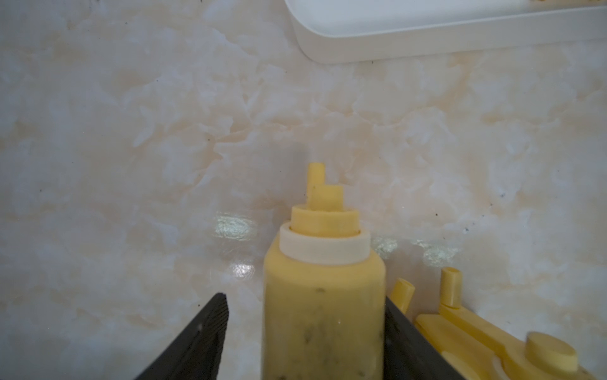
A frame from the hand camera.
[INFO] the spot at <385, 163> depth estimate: 0.144 meters.
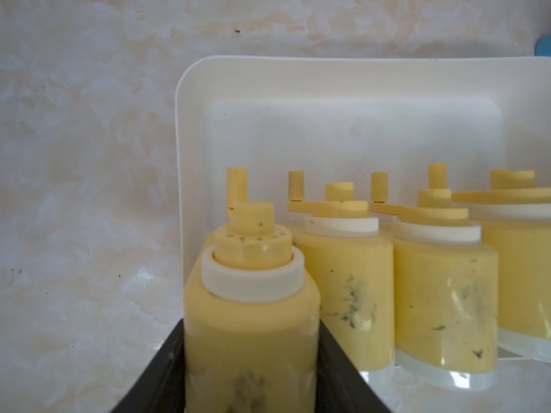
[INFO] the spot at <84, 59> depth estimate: 0.157 meters.
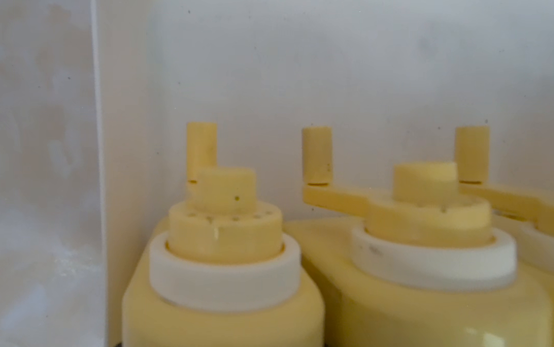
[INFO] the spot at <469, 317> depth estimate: 0.068 meters.
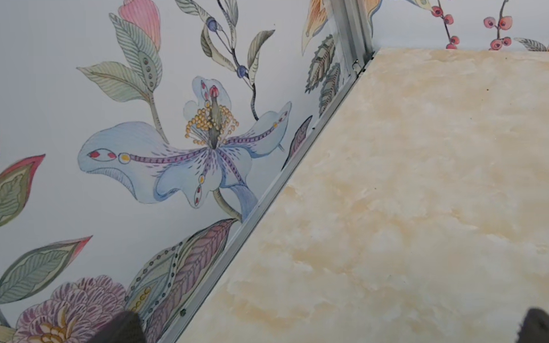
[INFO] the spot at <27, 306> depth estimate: 0.297 meters.
